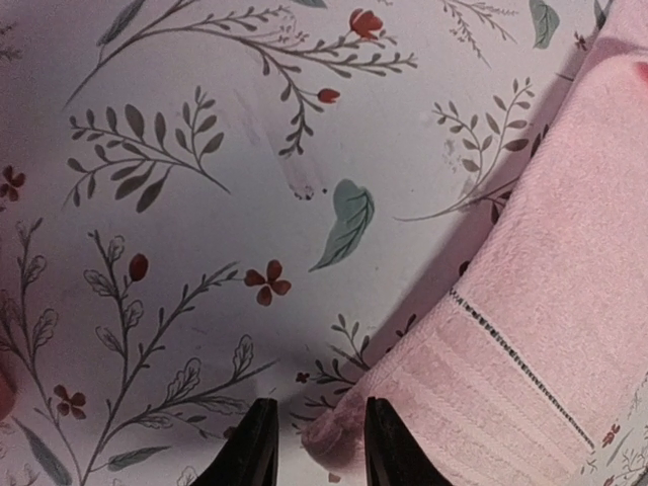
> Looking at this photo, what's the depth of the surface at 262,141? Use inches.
3.7 in
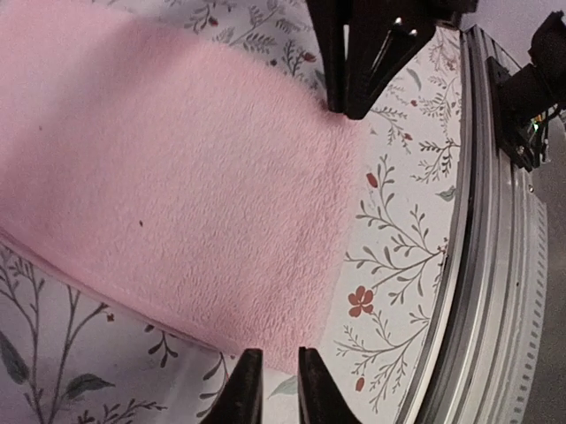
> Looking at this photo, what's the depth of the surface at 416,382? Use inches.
6.2 in
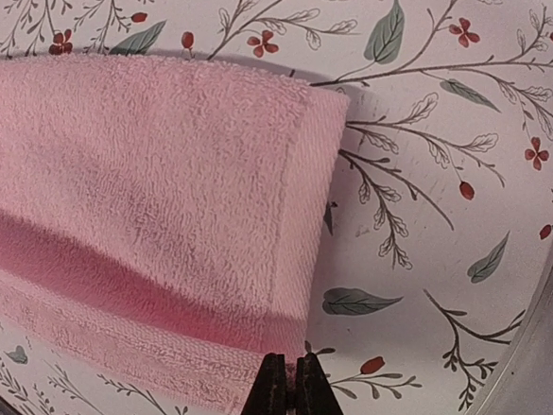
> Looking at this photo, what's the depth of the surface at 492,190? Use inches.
4.4 in
